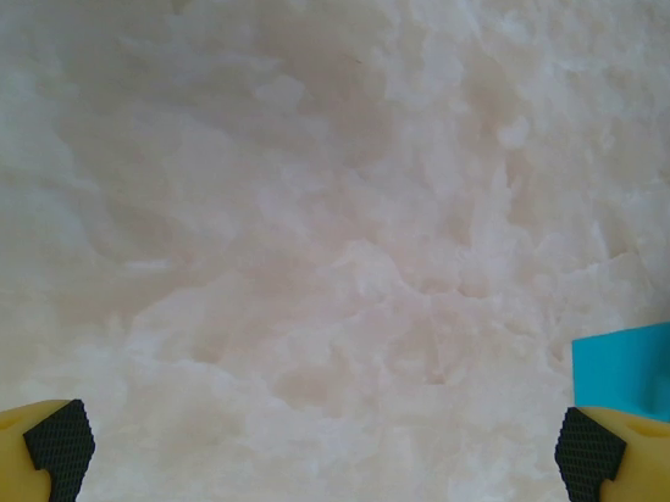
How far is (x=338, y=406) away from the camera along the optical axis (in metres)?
0.199

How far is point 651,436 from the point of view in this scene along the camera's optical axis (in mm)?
78

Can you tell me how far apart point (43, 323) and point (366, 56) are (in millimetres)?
165

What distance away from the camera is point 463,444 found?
23.2 cm

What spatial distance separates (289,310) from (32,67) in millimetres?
121

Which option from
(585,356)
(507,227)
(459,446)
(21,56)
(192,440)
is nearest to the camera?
(21,56)

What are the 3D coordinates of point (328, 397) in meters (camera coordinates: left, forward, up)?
(0.003, 0.197, -0.060)

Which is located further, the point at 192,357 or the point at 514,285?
the point at 514,285

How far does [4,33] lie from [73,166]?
4.5 cm

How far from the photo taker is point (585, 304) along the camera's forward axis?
11.10 inches

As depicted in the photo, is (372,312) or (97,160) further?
(372,312)

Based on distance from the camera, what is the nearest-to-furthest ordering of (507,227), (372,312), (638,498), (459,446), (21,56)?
(638,498)
(21,56)
(372,312)
(459,446)
(507,227)

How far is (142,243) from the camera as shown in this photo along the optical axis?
0.535ft

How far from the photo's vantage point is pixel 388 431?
0.211 metres

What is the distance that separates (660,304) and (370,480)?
0.241 m

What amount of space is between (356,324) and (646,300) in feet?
0.726

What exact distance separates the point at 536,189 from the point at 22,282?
0.242 metres

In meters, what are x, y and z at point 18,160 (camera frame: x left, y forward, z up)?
(0.099, 0.146, 0.028)

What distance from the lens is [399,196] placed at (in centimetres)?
21.8

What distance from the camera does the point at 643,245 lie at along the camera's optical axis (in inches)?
12.38

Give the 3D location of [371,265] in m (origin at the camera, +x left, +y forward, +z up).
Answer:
(-0.016, 0.209, -0.006)

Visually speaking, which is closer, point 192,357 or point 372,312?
point 192,357

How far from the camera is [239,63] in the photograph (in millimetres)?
183
